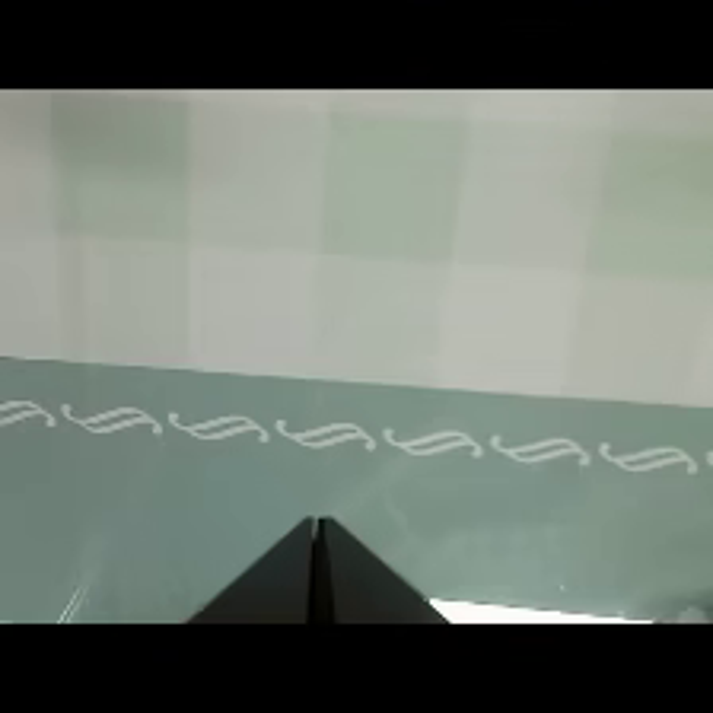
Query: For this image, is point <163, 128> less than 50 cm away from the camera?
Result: yes
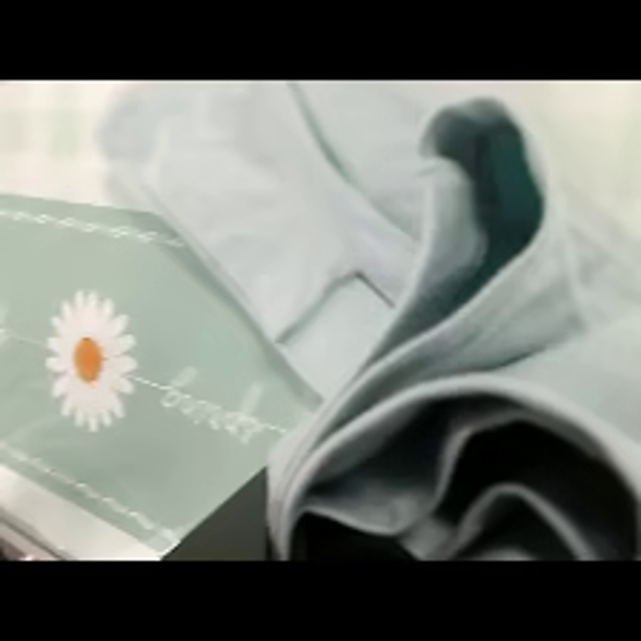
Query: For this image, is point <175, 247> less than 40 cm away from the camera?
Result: no
